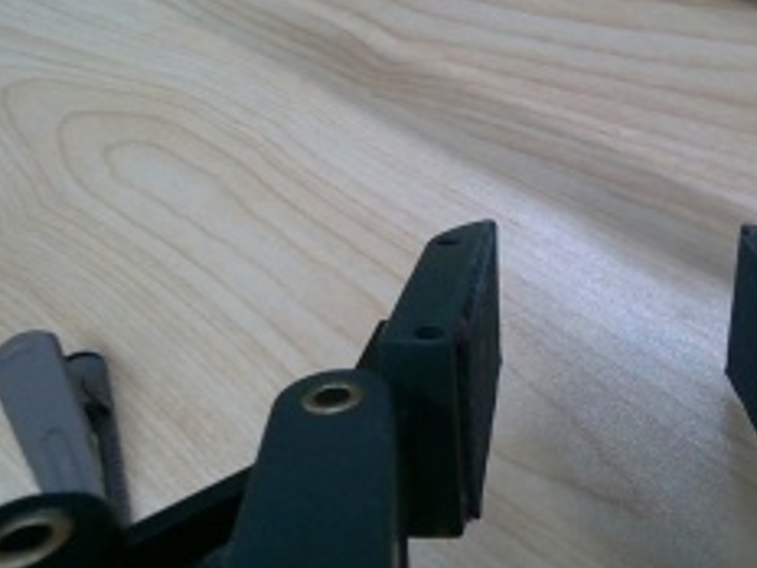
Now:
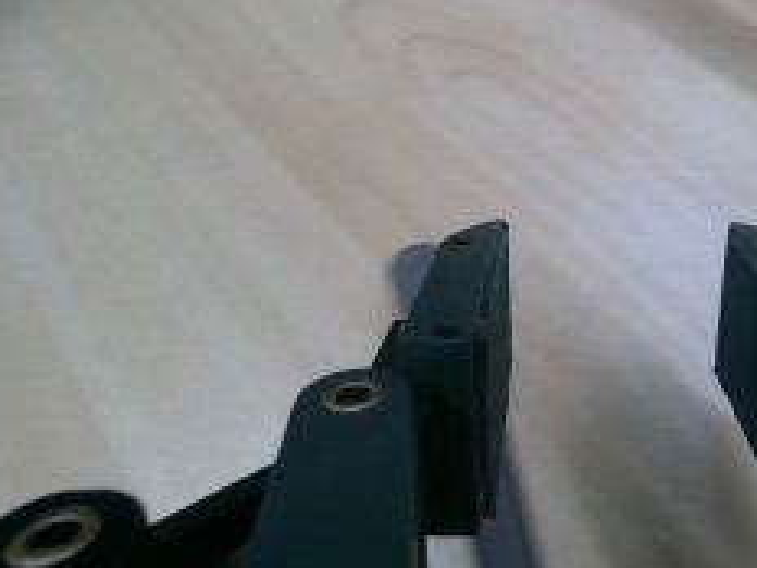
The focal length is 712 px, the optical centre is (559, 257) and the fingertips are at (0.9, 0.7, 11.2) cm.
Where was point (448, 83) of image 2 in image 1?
[104, 158]
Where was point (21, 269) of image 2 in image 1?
out of view
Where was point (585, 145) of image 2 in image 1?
[231, 202]
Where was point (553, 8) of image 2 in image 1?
[212, 67]
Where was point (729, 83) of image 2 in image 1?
[369, 119]
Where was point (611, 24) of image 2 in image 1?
[266, 76]
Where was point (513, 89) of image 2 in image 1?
[167, 155]
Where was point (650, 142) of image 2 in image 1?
[292, 189]
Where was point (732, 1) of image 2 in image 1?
[378, 38]
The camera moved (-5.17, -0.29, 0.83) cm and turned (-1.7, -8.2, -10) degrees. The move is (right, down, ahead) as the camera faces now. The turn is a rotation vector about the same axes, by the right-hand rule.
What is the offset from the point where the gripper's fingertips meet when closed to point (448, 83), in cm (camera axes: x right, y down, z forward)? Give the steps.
In image 1: (104, 158)
Lens distortion: small
Without the rotation = (104, 158) rotated by (1.7, 8.2, 10) degrees = (257, 81)
Shift in x = 257 - 448 = -191 px
Pixels from centre = 257 - 559 = -302 px
Depth = (focal length * move right - pixels from centre * move ahead) / shift = (712 * (-5.17) - (-302) * 0.83) / (-191) = (-3681.04 - (-250.66)) / (-191) = -3430.38 / (-191) = 18.0 cm
Right of the camera = (x - centre x) * depth / focal length = (448 - 559) * 18.0 / 712 = -2.8 cm
Down from the camera = (y - centre y) * depth / focal length = (83 - 257) * 18.0 / 712 = -4.4 cm
Offset = (right, down, depth) - fingertips = (-2.8, -4.4, 18.0) - (0.9, 0.7, 11.2) = (-3.7, -5.1, 6.8) cm
Would closing now pinch that exact spot? no
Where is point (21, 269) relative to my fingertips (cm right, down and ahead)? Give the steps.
In image 1: out of view, so can't triangulate
Estimated depth ≈ 16.5 cm
Right of the camera = (x - centre x) * depth / focal length = (21 - 559) * 16.5 / 712 = -12.5 cm
Down from the camera = (y - centre y) * depth / focal length = (269 - 257) * 16.5 / 712 = 0.3 cm
Offset = (right, down, depth) - fingertips = (-12.5, 0.3, 16.5) - (0.9, 0.7, 11.2) = (-13.4, -0.4, 5.3) cm
Would closing now pinch that exact spot? no
